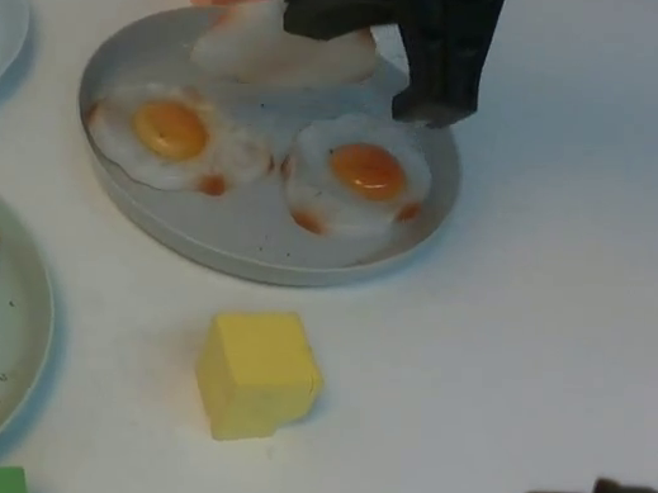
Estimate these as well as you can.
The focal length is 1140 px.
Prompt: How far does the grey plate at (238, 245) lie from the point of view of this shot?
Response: Its depth is about 19.5 inches.

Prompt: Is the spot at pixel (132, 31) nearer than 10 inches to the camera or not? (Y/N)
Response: N.

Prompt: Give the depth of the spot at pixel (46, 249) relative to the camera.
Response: The spot at pixel (46, 249) sits about 18.6 inches away.

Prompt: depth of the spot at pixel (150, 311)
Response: It's about 18.4 inches away.

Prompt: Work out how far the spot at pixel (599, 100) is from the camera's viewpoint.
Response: 26.7 inches, roughly.

